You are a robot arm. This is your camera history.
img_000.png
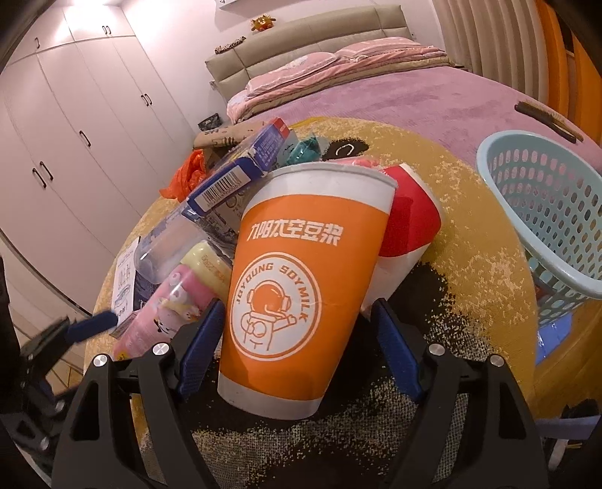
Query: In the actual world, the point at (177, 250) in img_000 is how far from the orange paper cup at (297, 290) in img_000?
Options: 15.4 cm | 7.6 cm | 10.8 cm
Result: 15.4 cm
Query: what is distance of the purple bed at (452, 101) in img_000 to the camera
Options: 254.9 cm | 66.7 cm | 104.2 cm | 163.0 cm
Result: 66.7 cm
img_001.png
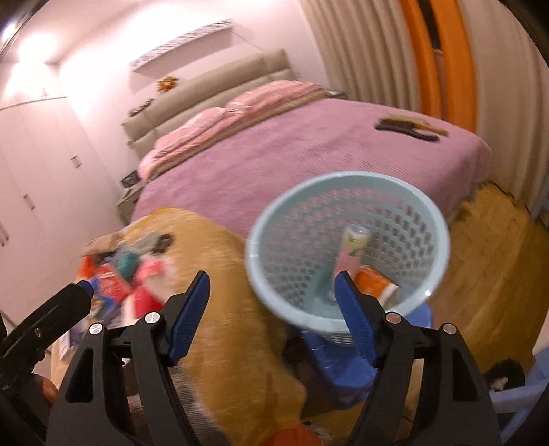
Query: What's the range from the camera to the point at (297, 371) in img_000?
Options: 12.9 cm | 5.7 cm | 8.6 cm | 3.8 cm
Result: 8.6 cm
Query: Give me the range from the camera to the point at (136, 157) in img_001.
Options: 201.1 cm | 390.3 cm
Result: 201.1 cm
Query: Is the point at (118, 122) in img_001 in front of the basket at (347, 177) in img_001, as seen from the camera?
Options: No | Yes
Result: No
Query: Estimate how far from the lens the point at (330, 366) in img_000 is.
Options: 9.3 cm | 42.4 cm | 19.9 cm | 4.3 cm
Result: 9.3 cm
